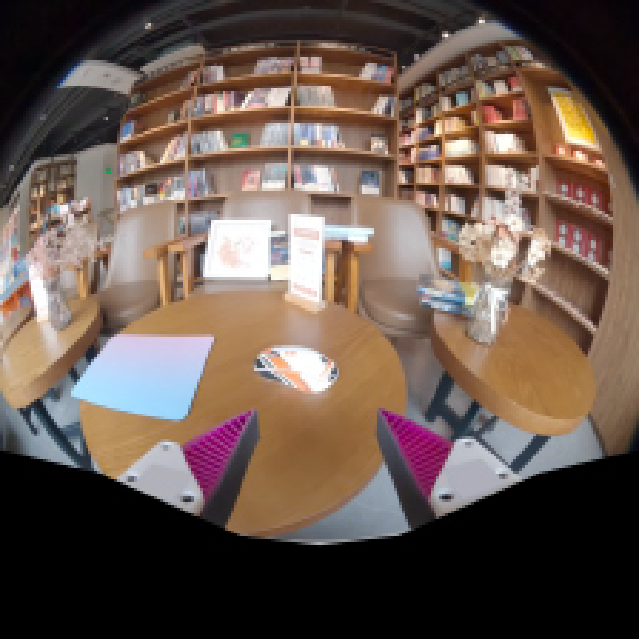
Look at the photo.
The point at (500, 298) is 11.4cm above the table.
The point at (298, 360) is 2.9cm above the table.
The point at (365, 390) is 0.0cm above the table.
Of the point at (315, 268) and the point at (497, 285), the point at (315, 268) is lower.
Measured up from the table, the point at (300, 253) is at 12.0cm.
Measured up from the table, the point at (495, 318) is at 6.8cm.
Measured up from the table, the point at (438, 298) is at 2.5cm.
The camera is 25.6cm above the table.
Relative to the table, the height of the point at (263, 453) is 0.0cm.
